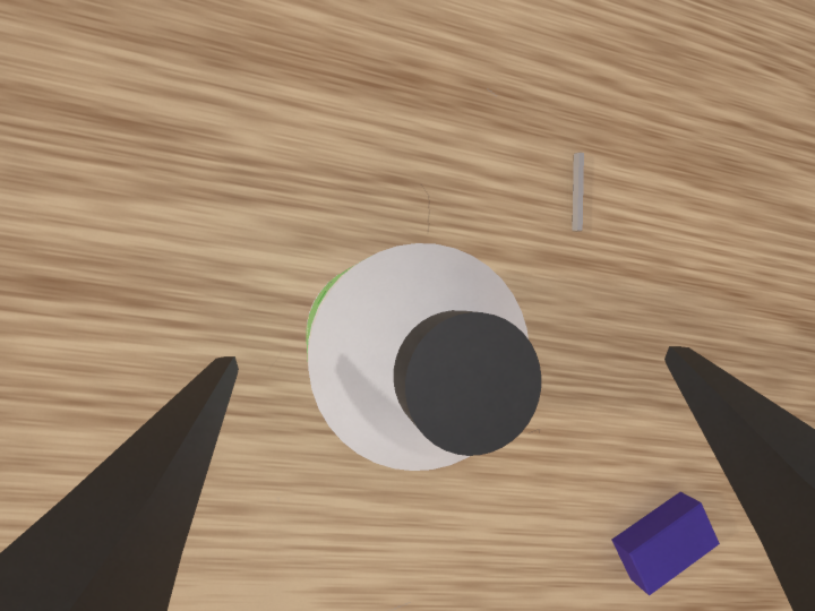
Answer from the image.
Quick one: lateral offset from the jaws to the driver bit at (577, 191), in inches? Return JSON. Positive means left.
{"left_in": -3.3}
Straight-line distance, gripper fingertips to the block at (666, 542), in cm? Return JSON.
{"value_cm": 22.8}
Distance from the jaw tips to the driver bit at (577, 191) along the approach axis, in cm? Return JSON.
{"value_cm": 16.0}
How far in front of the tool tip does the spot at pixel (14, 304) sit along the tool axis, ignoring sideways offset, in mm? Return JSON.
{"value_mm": 89}
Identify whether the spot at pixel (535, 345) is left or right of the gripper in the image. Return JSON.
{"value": "right"}
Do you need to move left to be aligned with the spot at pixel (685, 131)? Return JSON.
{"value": false}
